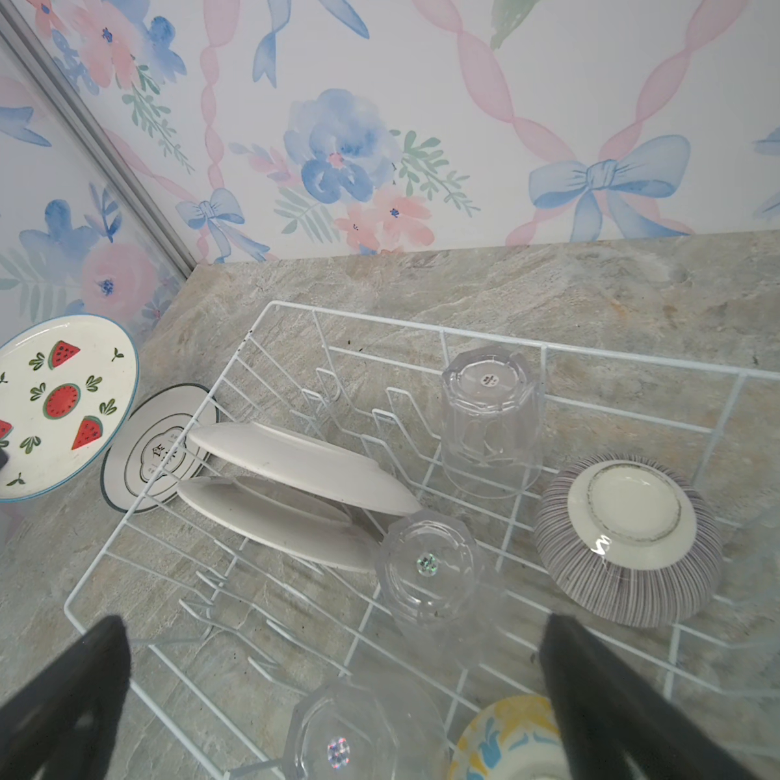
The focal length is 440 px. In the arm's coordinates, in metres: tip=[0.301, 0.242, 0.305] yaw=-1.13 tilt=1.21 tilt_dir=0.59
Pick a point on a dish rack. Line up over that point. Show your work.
Dish rack: pixel (249, 624)
Going straight down, the gripper lands at: (473, 737)
Error right in the picture ≈ -0.194 m
Error up in the picture ≈ 0.092 m
Picture right, in the arm's axes = (cos(yaw), sin(yaw)) = (cos(-1.13), sin(-1.13)) = (0.427, -0.904)
Picture up, in the arm's axes = (-sin(yaw), cos(yaw)) = (0.904, 0.427)
Move = error right × picture right + error up × picture up = -0.194 × (0.427, -0.904) + 0.092 × (0.904, 0.427) = (0.000, 0.215) m
New position = tip + move = (0.301, 0.242) + (0.000, 0.215) = (0.301, 0.457) m
Length of the move = √(0.000² + 0.215²) = 0.215 m
Lined up before the move (within 0.02 m)? 0.215 ≥ 0.02, so no
